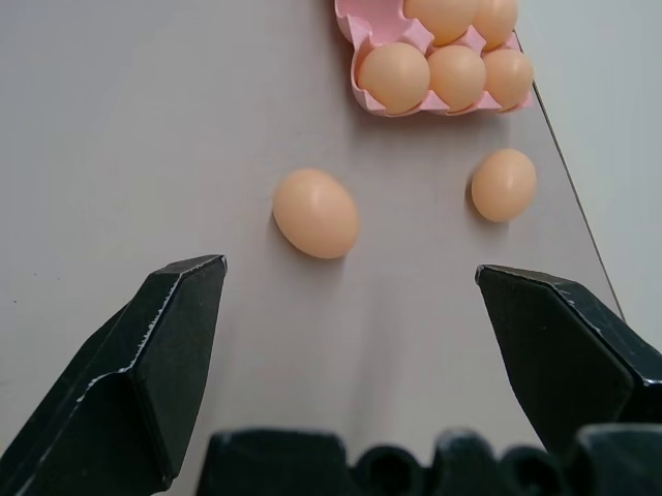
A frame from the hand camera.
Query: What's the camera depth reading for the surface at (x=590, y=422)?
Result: 2.5in
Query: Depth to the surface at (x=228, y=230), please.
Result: 7.3in
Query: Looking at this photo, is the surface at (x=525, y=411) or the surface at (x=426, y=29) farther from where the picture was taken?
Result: The surface at (x=426, y=29)
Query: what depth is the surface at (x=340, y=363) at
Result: 7.3in
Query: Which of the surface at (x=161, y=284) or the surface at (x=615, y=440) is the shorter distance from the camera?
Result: The surface at (x=615, y=440)
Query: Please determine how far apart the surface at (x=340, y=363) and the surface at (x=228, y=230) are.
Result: 3.1in
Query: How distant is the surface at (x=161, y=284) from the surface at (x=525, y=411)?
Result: 2.9in
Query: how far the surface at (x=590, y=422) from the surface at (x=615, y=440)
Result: 0.6in
